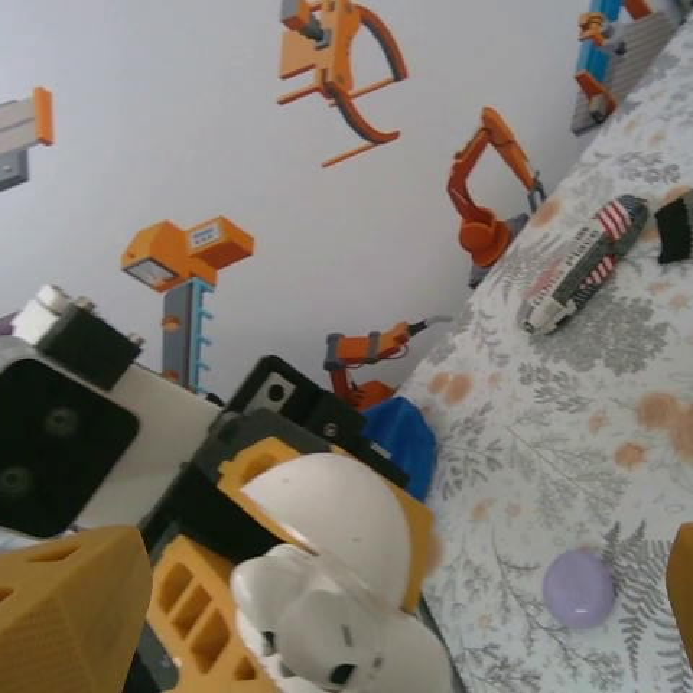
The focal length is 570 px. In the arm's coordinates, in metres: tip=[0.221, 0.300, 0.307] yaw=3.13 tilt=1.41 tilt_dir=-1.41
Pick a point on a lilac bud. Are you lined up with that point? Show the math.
Lilac bud: at (579, 588)
Where the gripper would land if lowered straight down: right of the picture
Gap right in the picture ≈ -0.121 m
Gap up in the picture ≈ 0.136 m
Picture right, in the arm's axes = (cos(yaw), sin(yaw)) = (cos(3.13), sin(3.13)) = (-1.000, 0.012)
Picture up, in the arm's axes = (-sin(yaw), cos(yaw)) = (-0.012, -1.000)
Move = gap right × picture right + gap up × picture up = -0.121 × (-1.000, 0.012) + 0.136 × (-0.012, -1.000) = (0.119, -0.137) m
New position = tip + move = (0.221, 0.300) + (0.119, -0.137) = (0.340, 0.163) m
Length of the move = √(0.119² + (-0.137)²) = 0.181 m
Lined up (within 0.02 m)? 0.181 ≥ 0.02, so no
